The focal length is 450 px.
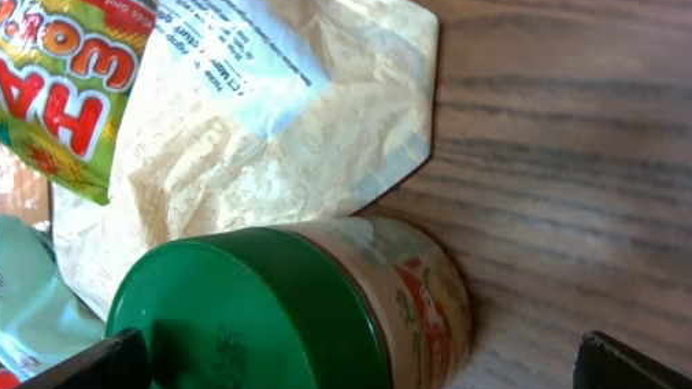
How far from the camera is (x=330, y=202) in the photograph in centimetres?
15.5

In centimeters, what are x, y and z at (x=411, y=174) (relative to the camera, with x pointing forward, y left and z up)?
(15.7, -2.3, 0.7)

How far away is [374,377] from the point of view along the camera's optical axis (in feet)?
0.301

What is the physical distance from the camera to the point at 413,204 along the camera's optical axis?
0.156 metres

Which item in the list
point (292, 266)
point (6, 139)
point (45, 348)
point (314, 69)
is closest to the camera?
point (292, 266)

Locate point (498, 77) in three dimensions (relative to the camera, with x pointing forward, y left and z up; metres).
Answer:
(0.140, -0.049, 0.038)

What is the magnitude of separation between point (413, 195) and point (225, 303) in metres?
0.085

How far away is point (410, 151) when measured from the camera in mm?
146

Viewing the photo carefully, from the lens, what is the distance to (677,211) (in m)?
0.115

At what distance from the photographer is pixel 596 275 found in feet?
0.411

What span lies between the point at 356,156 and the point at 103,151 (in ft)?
0.311

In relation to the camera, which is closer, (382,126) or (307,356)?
(307,356)

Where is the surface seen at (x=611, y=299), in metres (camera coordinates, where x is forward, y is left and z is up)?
(0.123, -0.076, -0.030)

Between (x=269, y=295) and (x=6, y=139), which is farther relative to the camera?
(x=6, y=139)

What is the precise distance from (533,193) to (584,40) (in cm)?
4.7

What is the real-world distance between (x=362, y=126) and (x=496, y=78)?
0.046 m

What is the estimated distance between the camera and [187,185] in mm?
154

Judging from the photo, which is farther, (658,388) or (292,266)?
(292,266)

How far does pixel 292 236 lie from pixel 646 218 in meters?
0.096

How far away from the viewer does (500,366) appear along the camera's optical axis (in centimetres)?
14.0

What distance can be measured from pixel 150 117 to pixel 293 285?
0.284 ft

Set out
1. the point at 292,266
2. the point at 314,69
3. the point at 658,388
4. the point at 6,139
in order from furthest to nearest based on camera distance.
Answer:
the point at 6,139
the point at 314,69
the point at 292,266
the point at 658,388

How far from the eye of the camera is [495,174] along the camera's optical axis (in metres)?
0.141
